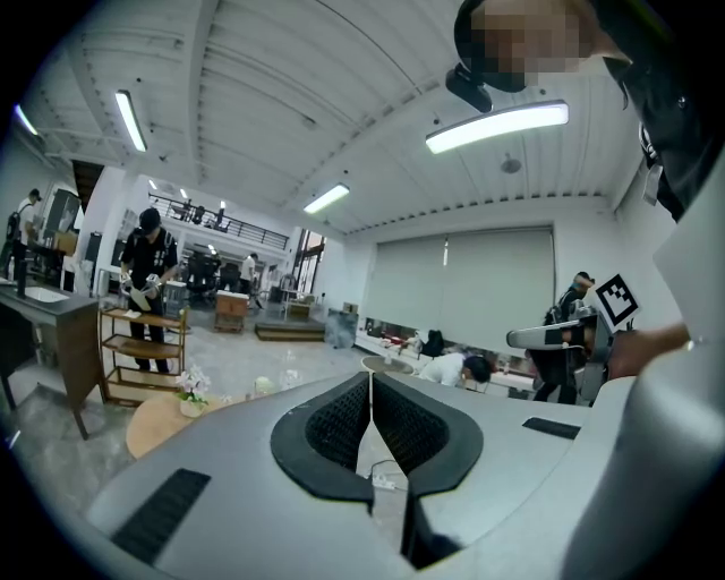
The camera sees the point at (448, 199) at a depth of 239 centimetres.
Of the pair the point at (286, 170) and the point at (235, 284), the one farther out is the point at (235, 284).
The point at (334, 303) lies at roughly 458 centimetres from the camera.
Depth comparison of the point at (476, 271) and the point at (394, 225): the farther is the point at (394, 225).
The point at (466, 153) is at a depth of 147 centimetres.
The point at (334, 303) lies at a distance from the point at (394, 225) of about 251 centimetres.
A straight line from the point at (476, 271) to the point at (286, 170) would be 344 centimetres long.
